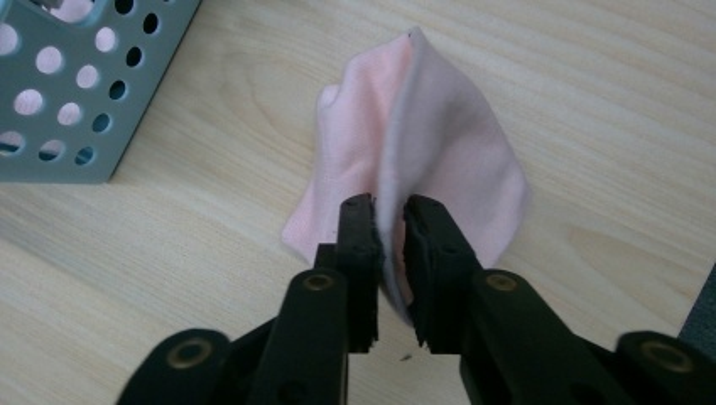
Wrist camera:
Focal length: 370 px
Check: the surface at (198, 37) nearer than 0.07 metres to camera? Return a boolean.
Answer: false
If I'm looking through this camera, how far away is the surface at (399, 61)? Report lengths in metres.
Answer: 0.131 metres.
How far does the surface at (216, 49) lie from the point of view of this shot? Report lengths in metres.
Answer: The camera is 0.168 metres from the surface at (216, 49).
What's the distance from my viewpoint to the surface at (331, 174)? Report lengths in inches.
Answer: Roughly 5.4 inches from the viewpoint.
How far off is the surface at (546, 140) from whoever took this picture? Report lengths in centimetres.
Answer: That's 15.6 centimetres.
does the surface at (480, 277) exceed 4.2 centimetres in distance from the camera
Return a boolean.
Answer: true
